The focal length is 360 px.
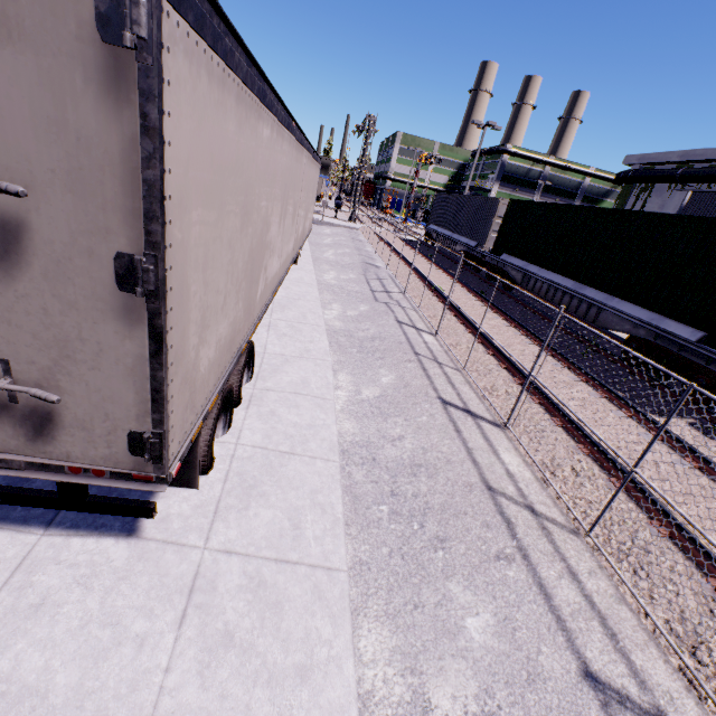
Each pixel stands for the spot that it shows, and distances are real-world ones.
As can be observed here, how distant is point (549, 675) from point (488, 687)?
569 millimetres

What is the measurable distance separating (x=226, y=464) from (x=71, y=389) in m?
2.07

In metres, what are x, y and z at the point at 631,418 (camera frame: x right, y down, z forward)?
(5.50, 1.23, 7.20)

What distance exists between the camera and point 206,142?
2.17 m

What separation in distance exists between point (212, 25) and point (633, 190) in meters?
41.2

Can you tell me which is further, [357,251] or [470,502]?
[357,251]

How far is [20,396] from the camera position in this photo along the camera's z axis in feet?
7.00

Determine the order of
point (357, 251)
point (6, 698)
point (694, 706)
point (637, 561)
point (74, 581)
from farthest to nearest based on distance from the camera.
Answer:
point (357, 251), point (637, 561), point (694, 706), point (74, 581), point (6, 698)

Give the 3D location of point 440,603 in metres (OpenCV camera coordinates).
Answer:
(0.77, 2.30, 3.35)

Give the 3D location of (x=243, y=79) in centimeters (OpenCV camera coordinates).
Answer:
(-84, -205, 263)

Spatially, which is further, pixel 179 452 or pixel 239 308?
pixel 239 308

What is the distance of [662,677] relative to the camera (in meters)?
3.03

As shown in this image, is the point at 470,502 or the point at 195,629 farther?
the point at 470,502

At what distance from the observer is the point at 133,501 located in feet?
8.91

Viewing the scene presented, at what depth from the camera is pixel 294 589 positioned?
2900mm

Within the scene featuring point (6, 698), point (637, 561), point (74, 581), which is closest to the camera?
point (6, 698)

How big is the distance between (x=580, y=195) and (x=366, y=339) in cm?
7369

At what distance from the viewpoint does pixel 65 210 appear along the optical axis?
171cm

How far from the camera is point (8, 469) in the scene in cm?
236

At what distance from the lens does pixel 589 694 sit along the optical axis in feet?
9.18

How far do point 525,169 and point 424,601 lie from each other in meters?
73.9

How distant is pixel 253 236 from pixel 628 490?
19.3ft

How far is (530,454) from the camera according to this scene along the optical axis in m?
5.40
